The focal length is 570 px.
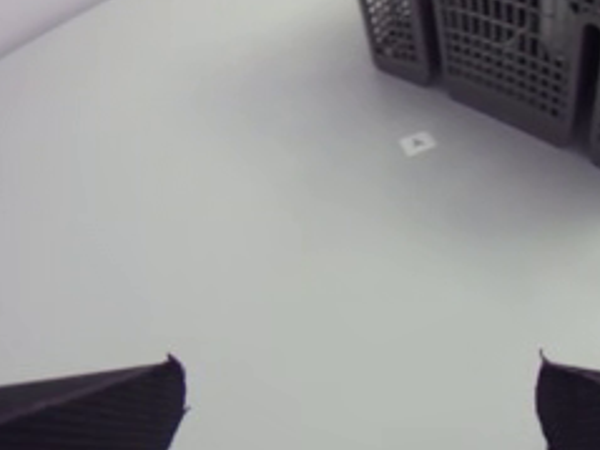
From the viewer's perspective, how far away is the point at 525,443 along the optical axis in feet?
0.711

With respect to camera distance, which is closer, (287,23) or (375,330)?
(375,330)

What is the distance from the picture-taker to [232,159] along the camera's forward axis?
0.363 m

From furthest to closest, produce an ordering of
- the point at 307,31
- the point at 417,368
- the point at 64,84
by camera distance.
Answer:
the point at 64,84 → the point at 307,31 → the point at 417,368

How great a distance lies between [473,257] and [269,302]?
10.7cm

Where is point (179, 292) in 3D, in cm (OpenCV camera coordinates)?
(-6.8, 3.8, 31.3)

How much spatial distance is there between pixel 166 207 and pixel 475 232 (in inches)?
7.45

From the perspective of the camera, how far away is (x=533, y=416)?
0.223 m

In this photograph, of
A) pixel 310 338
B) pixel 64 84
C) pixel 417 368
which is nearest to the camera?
pixel 417 368

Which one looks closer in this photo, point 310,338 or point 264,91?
point 310,338

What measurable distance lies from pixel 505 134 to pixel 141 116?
0.264 meters

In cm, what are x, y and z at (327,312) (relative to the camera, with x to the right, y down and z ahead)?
(1.3, 4.4, 28.1)

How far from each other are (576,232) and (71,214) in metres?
0.321

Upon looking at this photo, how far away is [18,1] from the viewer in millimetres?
544

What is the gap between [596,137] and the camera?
27.2 centimetres

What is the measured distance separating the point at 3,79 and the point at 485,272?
52.2 centimetres

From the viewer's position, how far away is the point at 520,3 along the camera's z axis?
249mm

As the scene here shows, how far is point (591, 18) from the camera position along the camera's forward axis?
22.3 cm

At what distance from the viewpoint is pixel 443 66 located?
1.087 feet

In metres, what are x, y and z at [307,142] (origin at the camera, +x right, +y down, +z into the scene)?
(0.004, -0.052, 0.354)

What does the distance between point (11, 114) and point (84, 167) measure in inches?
6.12

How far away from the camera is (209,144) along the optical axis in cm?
37.7

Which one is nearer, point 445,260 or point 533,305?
point 533,305
